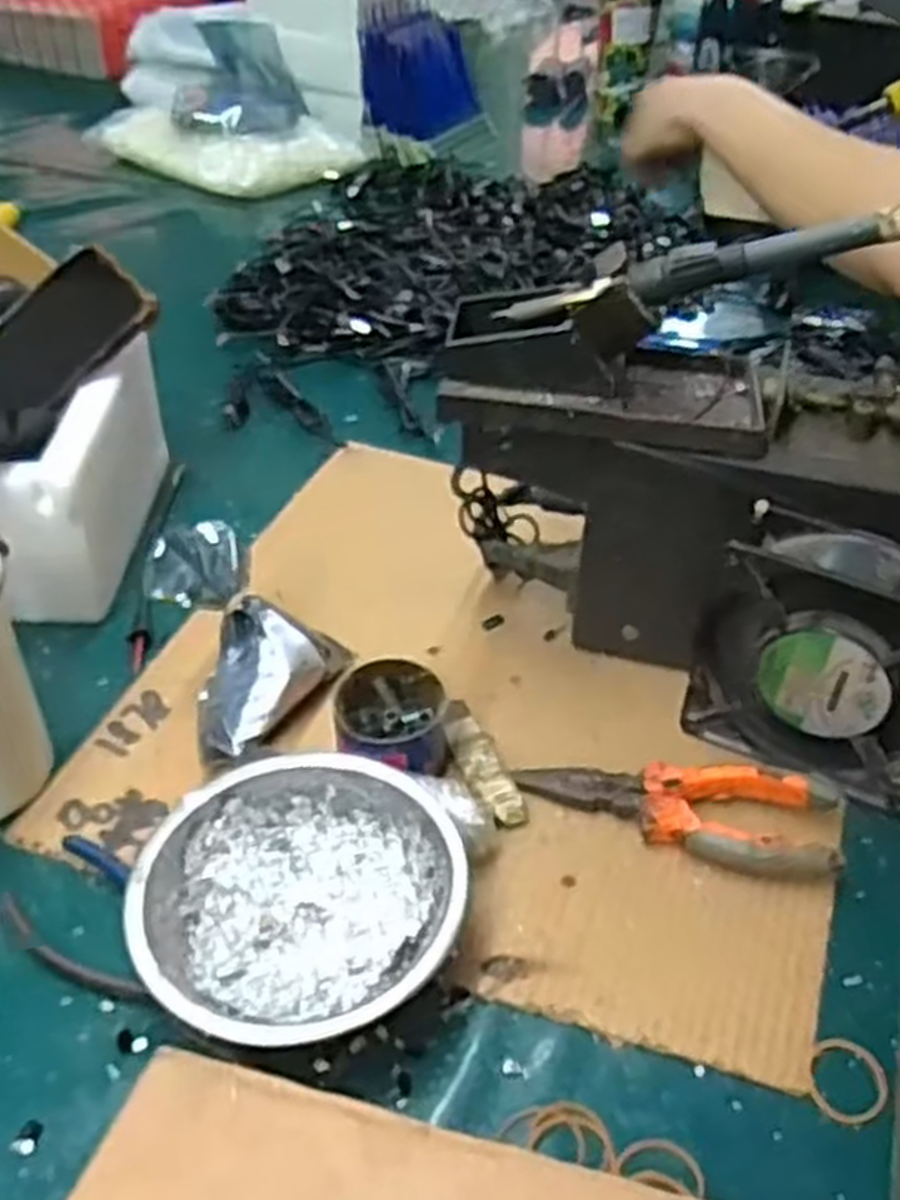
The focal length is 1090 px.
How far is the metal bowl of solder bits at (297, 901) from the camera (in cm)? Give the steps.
Edges: (124, 894), (471, 894)
True size across the line of sight: about 14.1 cm
Size in pixels = 471 - 124 = 347 px
Depth = focal length * true size / size in pixels = 1090 * 14.1 / 347 = 44.3 cm
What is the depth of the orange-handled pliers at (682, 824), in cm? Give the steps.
Edges: (515, 784), (838, 849)
True size across the line of sight: about 15.2 cm
Size in pixels = sqrt((838 - 515)^2 + (849 - 784)^2) = 329 px
Depth = focal length * true size / size in pixels = 1090 * 15.2 / 329 = 50.4 cm
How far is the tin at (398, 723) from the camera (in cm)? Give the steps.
Edges: (332, 709), (446, 709)
True size across the line of sight: about 5.4 cm
Size in pixels = 446 - 332 = 114 px
Depth = focal length * true size / size in pixels = 1090 * 5.4 / 114 = 51.6 cm
